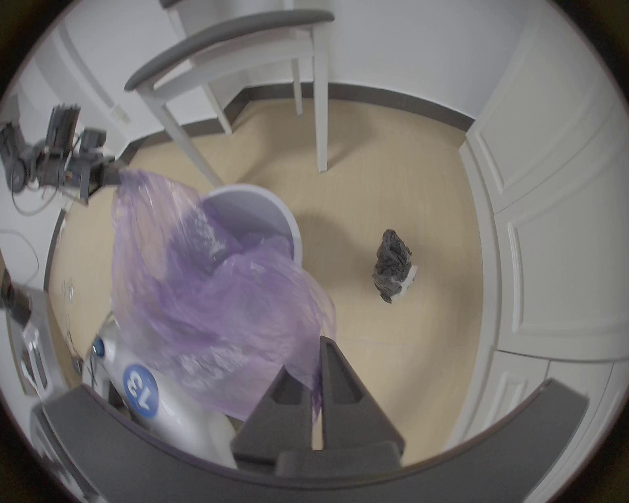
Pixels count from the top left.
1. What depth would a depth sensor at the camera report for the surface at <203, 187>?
~547 mm
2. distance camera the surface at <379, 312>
~410 mm
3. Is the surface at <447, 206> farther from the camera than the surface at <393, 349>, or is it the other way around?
the surface at <447, 206>
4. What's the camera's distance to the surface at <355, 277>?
~437 mm
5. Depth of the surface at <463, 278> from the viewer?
~417 mm
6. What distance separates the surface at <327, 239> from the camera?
~468 mm
